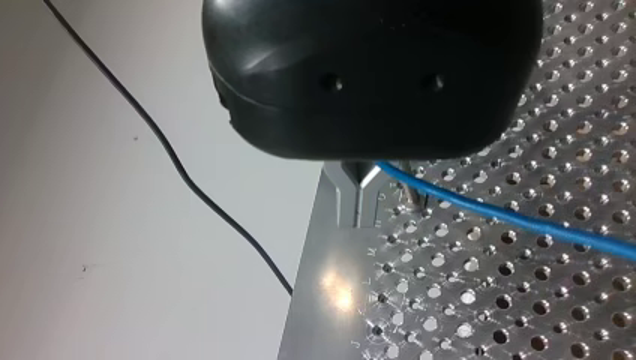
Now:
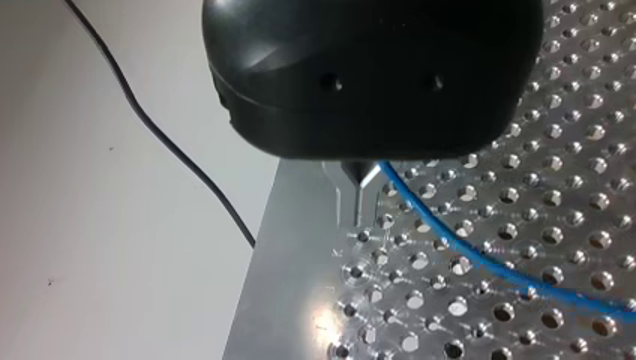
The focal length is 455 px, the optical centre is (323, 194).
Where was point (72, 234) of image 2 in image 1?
[104, 224]
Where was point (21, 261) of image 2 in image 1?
[57, 249]
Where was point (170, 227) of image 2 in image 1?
[195, 218]
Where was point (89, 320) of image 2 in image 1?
[124, 305]
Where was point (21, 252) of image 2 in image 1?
[57, 241]
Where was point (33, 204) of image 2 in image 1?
[65, 194]
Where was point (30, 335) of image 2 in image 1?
[70, 318]
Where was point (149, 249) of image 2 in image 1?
[176, 239]
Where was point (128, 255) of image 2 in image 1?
[157, 245]
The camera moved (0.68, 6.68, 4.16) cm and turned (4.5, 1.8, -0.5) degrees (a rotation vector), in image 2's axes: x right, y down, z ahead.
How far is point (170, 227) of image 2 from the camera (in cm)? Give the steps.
Same point in image 1: (195, 218)
Lens distortion: small
With the camera's turn undone = (195, 218) rotated by (-4.5, -1.8, 0.5) degrees = (178, 253)
Shift in y = 253 - 227 = 26 px
Pixels from centre = 253 - 194 = 59 px
Depth = (focal length × move down - pixels from centre × move ahead) / shift = (455 × 6.68 - 59 × 4.16) / 26 = (3039.4 - 245.44) / 26 = 2793.96 / 26 = 107.5 cm
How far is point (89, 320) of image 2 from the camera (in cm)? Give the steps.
Same point in image 1: (124, 305)
Lens distortion: small
With the camera's turn undone = (124, 305) rotated by (-4.5, -1.8, 0.5) degrees = (101, 344)
Shift in y = 344 - 320 = 24 px
Pixels from centre = 344 - 194 = 150 px
Depth = (focal length × move down - pixels from centre × move ahead) / shift = (455 × 6.68 - 150 × 4.16) / 24 = (3039.4 - 624) / 24 = 2415.4 / 24 = 100.6 cm
